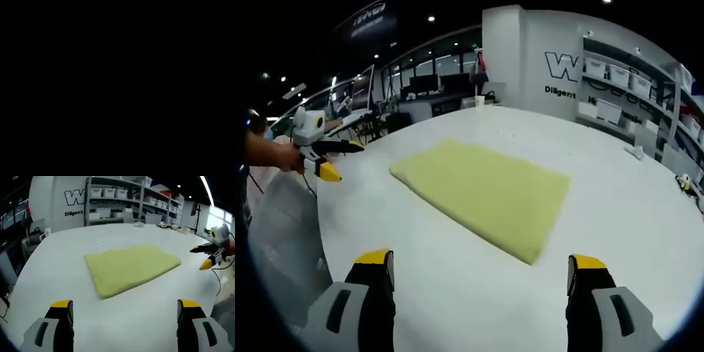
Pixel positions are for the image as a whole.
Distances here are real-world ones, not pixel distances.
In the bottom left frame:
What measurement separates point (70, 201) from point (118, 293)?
2.662 metres

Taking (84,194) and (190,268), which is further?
(84,194)

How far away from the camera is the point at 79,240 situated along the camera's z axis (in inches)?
21.29

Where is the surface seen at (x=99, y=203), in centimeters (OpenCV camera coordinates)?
(-57.4, -172.2, 219.7)

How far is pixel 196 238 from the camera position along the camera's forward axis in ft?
3.102

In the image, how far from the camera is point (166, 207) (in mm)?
2642

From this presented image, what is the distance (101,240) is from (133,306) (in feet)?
1.437

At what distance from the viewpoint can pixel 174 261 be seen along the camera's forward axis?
0.350m

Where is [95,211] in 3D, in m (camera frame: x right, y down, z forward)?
(-0.683, -1.508, 2.248)

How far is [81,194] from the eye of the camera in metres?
1.817

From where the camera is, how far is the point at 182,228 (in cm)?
134.4

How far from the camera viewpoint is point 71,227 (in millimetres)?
2182

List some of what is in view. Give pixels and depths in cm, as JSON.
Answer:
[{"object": "white table", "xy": [52, 282], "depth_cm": 23.4}, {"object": "folded yellow cloth", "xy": [131, 268], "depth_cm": 30.3}]

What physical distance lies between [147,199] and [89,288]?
126.22 inches

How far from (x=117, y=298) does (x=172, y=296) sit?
14.5 centimetres

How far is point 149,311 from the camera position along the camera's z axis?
0.567ft

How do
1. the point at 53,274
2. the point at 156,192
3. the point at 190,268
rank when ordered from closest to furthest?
the point at 53,274
the point at 190,268
the point at 156,192

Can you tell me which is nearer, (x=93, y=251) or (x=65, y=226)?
(x=93, y=251)
